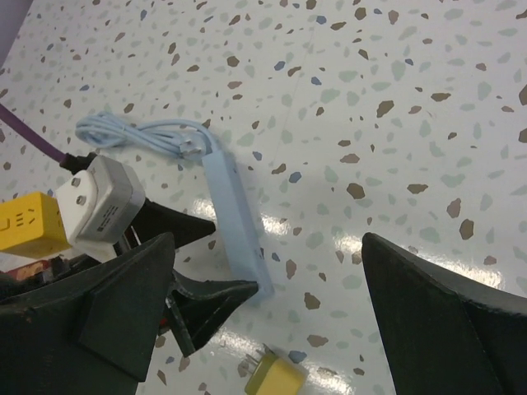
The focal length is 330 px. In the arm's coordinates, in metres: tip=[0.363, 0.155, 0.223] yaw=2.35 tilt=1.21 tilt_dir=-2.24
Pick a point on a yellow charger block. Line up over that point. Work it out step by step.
Yellow charger block: pixel (31, 228)
Going straight down, the gripper lands at: (329, 277)
Error right in the picture ≈ -0.321 m
Error up in the picture ≈ 0.052 m
Picture right, in the arm's axes = (cos(yaw), sin(yaw)) = (cos(2.35), sin(2.35)) = (-0.703, 0.711)
Picture up, in the arm's axes = (-sin(yaw), cos(yaw)) = (-0.711, -0.703)
Move = error right * picture right + error up * picture up = -0.321 * (-0.703, 0.711) + 0.052 * (-0.711, -0.703) = (0.189, -0.265) m
New position = tip + move = (0.363, 0.155) + (0.189, -0.265) = (0.552, -0.110) m
Length of the move = sqrt(0.189^2 + (-0.265)^2) = 0.325 m
Lined up already (within 0.02 m)? 0.325 >= 0.02, so no
